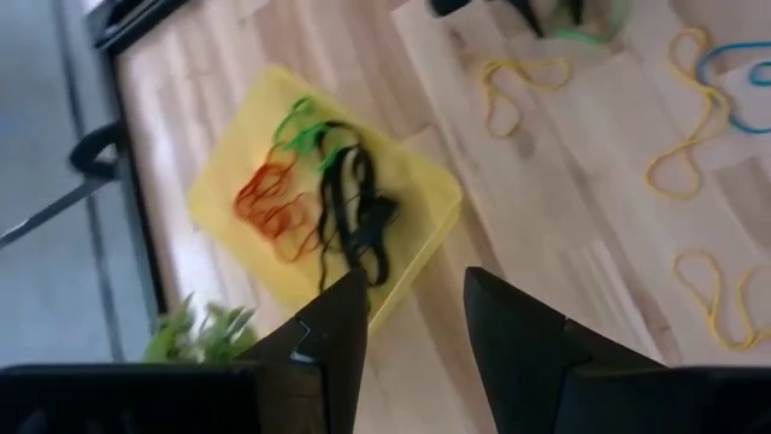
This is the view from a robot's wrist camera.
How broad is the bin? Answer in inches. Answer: 8.6 in
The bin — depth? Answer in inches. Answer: 19.0 in
